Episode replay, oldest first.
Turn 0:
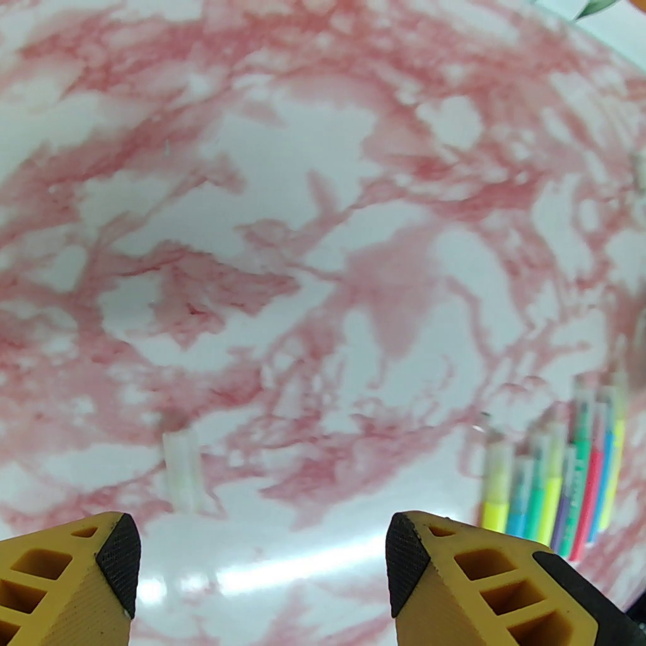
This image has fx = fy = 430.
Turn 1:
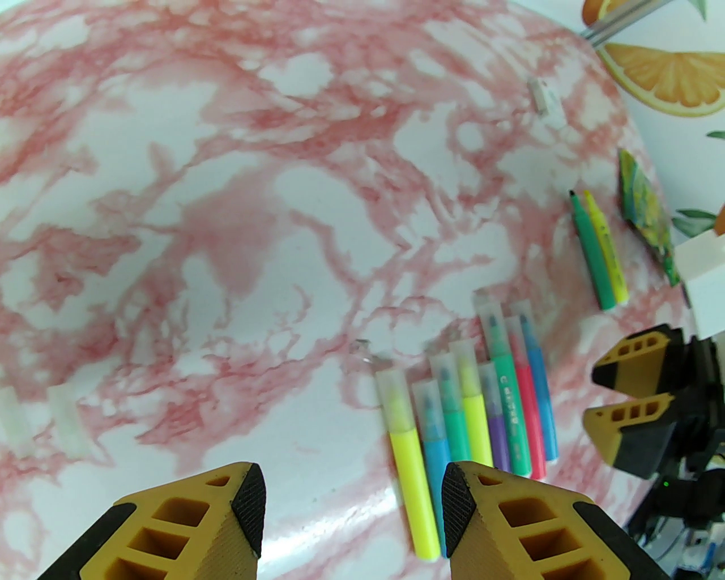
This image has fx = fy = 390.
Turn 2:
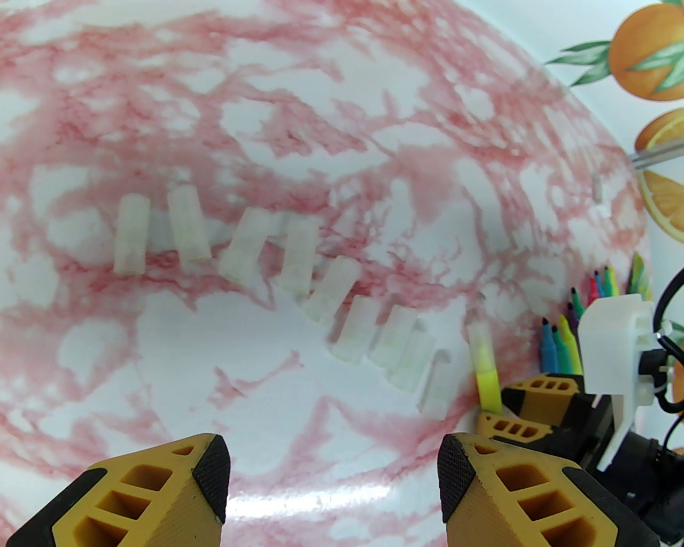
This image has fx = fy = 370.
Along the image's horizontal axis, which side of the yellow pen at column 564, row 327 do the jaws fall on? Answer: left
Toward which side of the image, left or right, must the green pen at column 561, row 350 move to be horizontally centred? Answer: left
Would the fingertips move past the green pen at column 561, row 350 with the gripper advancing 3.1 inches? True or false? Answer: false
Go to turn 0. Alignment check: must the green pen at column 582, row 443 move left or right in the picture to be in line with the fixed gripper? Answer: left
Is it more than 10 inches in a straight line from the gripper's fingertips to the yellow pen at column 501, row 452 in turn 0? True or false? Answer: false
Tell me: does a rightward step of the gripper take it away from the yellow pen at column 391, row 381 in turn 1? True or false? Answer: false
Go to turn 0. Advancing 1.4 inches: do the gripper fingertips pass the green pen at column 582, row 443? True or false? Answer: false
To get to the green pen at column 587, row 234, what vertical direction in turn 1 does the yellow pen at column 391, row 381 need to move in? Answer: up
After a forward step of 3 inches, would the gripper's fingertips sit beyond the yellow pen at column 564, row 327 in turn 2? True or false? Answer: false
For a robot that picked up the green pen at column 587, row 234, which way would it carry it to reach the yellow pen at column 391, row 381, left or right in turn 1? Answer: left
